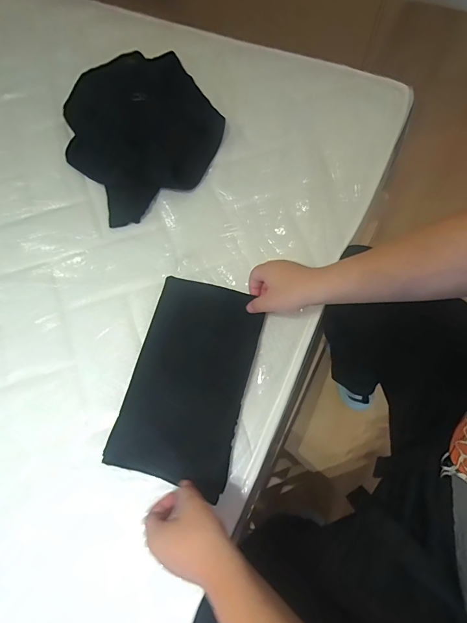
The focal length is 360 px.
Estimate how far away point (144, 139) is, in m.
0.650
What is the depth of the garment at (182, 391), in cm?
55.3
